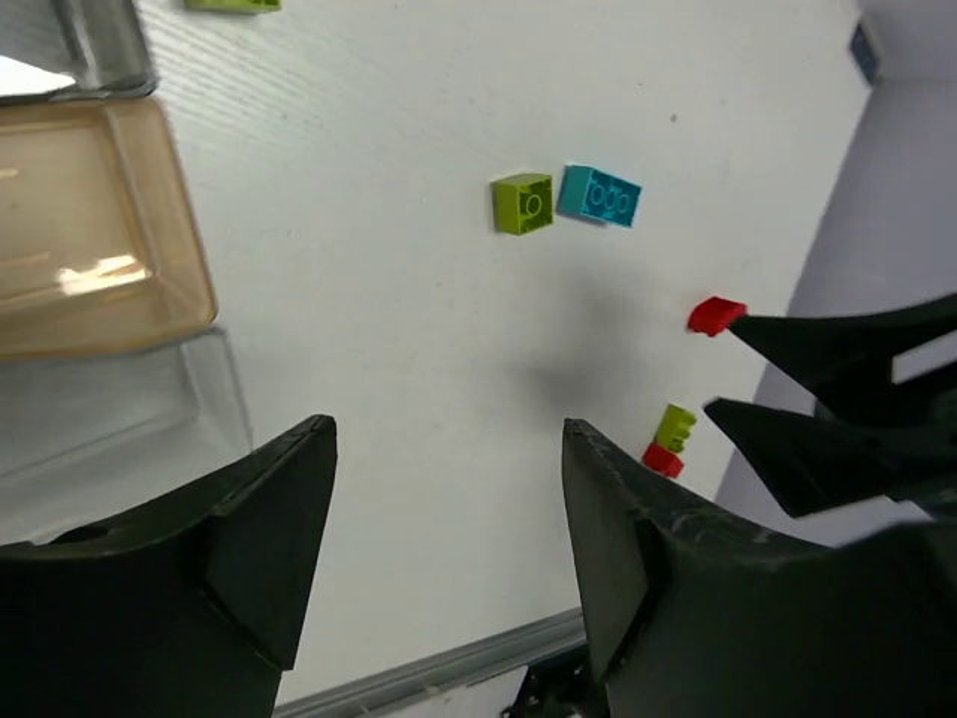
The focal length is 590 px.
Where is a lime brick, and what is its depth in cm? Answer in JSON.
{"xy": [524, 195], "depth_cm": 36.8}
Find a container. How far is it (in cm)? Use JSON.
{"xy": [105, 275], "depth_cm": 24.9}
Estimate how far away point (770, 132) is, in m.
0.577
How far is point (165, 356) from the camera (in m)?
0.277
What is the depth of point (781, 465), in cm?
31.8
